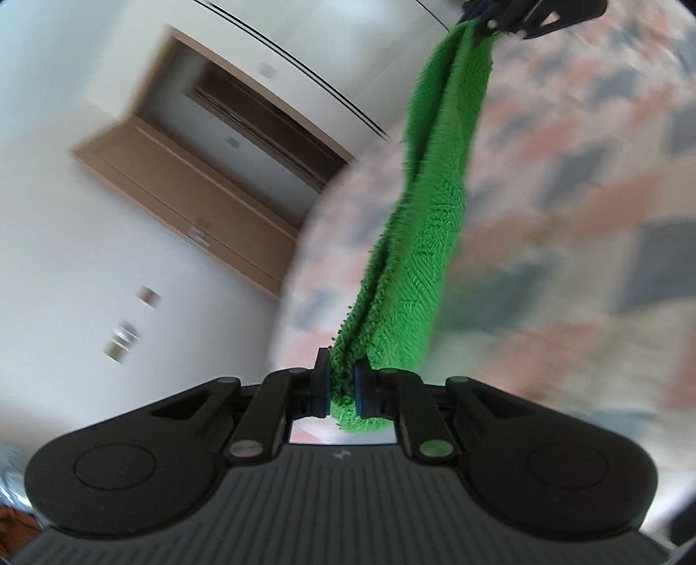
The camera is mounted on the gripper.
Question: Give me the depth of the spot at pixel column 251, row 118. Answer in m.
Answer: About 2.35 metres

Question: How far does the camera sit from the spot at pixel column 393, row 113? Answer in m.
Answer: About 1.93 metres

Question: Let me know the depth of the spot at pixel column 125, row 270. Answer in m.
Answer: About 1.44 metres

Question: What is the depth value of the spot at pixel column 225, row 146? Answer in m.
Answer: About 2.38 metres

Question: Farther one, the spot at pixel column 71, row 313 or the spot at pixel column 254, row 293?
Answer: The spot at pixel column 254, row 293

